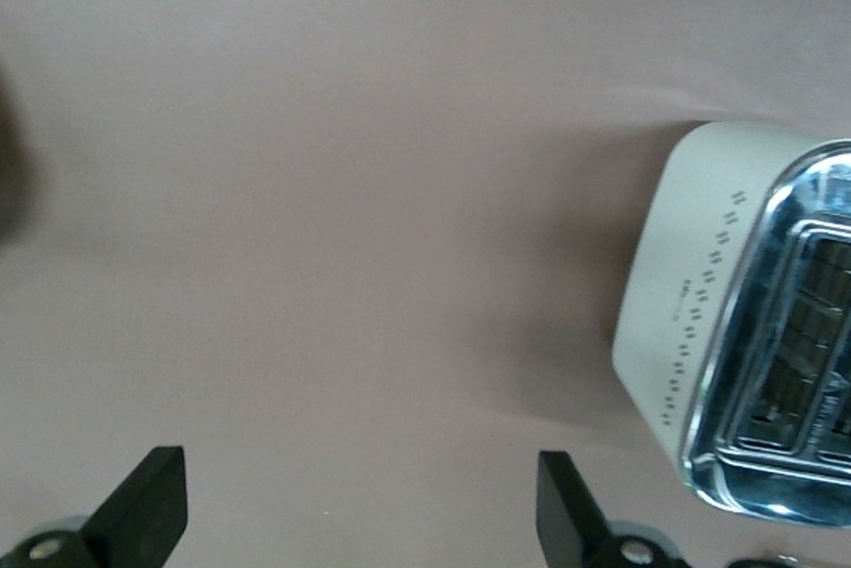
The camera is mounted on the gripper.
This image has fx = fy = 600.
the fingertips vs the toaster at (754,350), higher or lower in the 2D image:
lower
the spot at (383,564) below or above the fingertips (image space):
below
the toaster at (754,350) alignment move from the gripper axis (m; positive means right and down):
0.22, 0.03
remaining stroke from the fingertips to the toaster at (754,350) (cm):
19
